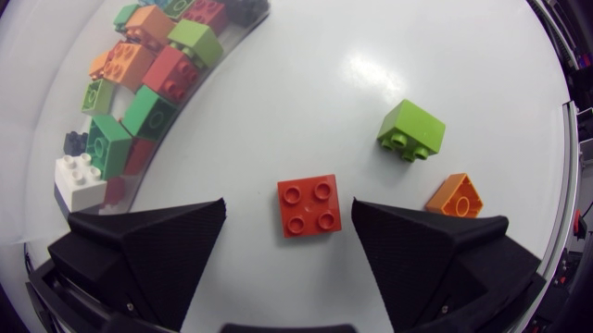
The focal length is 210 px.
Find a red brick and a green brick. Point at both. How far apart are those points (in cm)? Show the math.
Red brick: at (310, 205), depth ≈ 10.9 cm
Green brick: at (412, 130), depth ≈ 9.8 cm
Gap across the image ≈ 6.7 cm
Depth gap = 10.9 - 9.8 = 1.1 cm
Distance = sqrt(gap across the image^2 + depth gap^2) = sqrt(6.7^2 + 1.1^2) = 6.8 cm
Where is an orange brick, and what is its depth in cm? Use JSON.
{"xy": [454, 196], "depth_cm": 10.4}
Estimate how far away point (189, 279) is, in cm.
6.7
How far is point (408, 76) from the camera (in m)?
0.134
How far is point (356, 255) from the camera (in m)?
0.119
